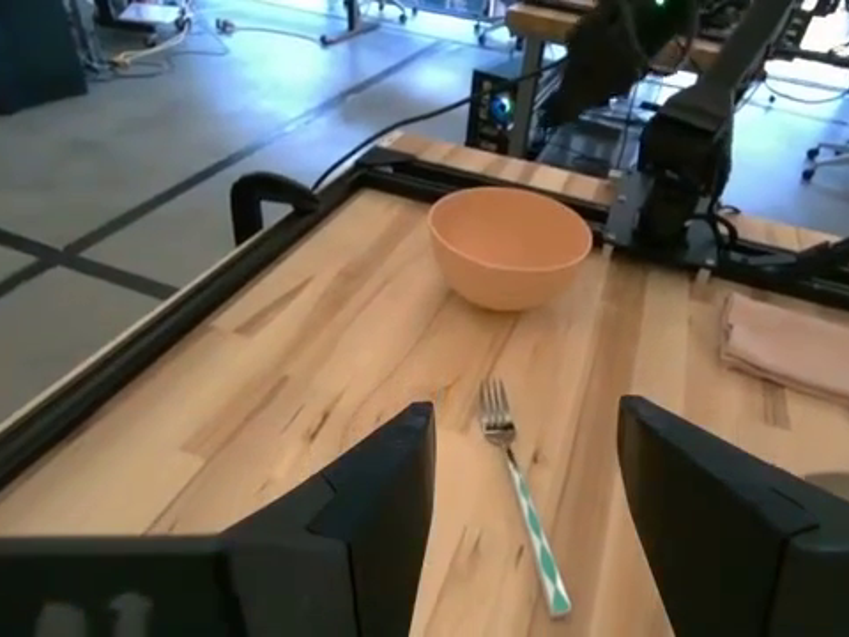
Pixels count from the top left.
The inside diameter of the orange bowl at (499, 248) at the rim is 14 cm.
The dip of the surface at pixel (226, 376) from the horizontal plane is 0°.
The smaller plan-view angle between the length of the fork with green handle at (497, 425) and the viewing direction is 11°.
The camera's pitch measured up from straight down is 51°.
